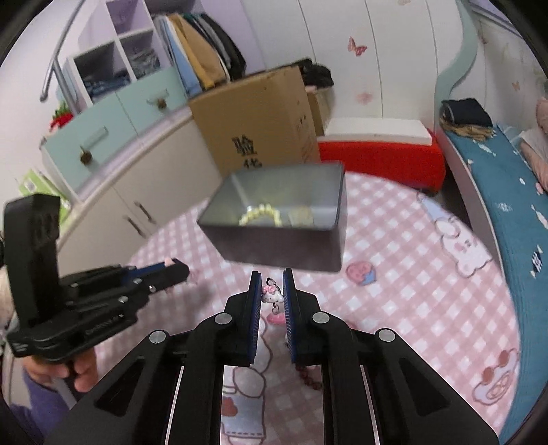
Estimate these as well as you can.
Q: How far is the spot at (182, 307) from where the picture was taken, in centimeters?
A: 22.7 cm or so.
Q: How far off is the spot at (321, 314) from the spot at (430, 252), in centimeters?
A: Straight line: 18.0 cm.
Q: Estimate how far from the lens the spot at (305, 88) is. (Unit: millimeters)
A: It's 957 mm away.
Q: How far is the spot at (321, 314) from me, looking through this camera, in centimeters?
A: Somewhere near 8.0 cm.
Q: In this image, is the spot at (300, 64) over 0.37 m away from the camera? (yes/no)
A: Yes
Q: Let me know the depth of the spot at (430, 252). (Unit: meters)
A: Somewhere near 0.178 m.
